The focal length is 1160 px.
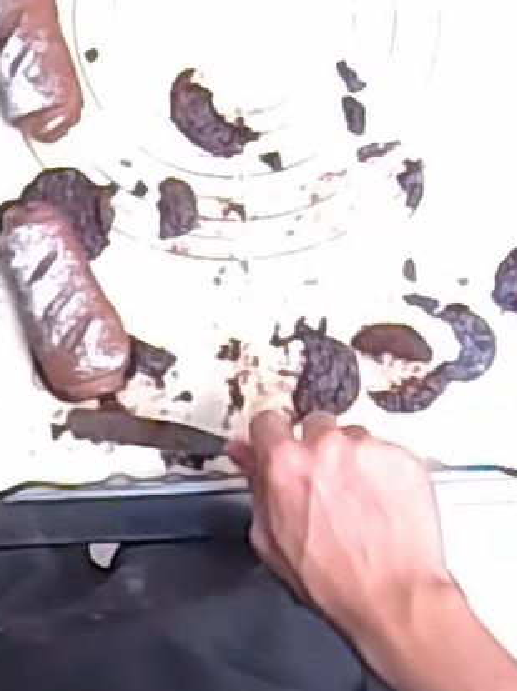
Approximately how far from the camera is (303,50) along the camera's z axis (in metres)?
0.712

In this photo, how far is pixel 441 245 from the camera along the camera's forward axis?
73.3 centimetres

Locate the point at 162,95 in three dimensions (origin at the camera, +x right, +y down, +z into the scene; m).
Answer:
(-0.060, -0.155, 0.713)

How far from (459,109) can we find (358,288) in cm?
12.6

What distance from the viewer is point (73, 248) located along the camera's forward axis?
715 millimetres

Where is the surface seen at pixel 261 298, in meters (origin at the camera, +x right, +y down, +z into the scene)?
(0.002, -0.030, 0.733)

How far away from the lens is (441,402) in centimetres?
74.3

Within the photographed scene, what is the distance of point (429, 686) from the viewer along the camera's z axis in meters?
0.549

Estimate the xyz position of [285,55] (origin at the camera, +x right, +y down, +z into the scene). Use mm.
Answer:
(16, -179, 713)

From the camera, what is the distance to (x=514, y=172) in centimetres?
72.7

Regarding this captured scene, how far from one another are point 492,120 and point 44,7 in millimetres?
282

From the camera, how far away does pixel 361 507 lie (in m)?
0.594

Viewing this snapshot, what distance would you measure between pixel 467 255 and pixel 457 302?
1.16 inches

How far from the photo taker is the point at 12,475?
2.404ft

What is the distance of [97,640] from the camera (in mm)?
520

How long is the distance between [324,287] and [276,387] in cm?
7.0

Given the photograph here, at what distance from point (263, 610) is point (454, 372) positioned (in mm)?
240

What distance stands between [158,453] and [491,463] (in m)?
0.204
